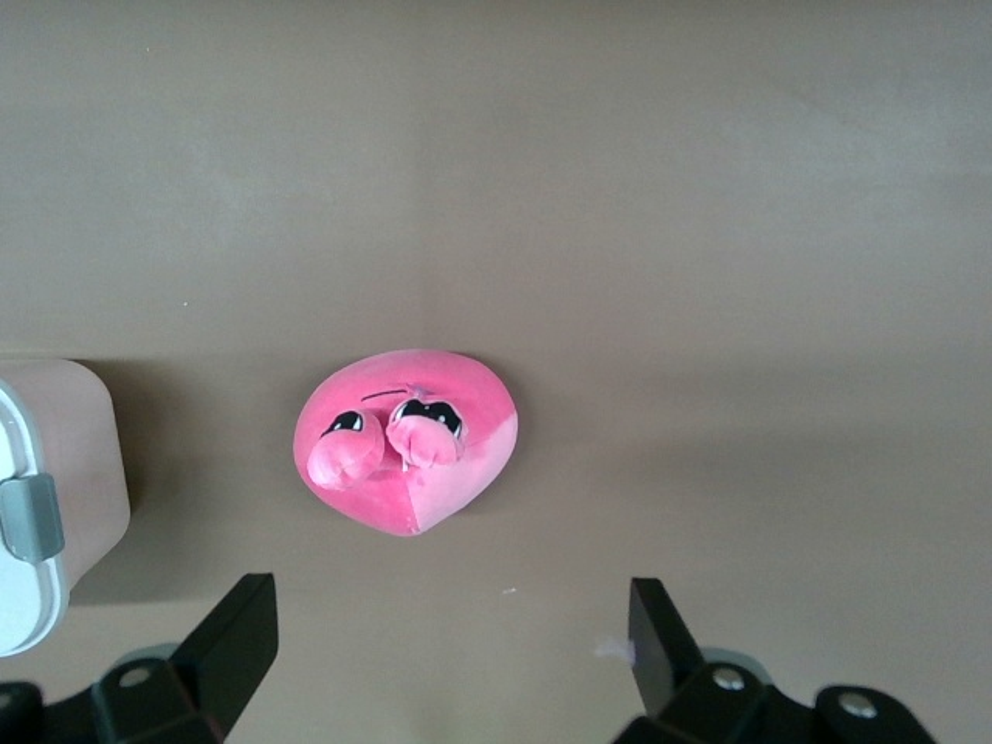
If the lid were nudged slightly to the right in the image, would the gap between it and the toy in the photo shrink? yes
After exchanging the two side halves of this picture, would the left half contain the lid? no
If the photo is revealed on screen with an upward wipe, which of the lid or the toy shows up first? the lid
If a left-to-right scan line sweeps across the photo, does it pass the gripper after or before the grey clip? after
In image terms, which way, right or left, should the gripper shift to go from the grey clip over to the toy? right
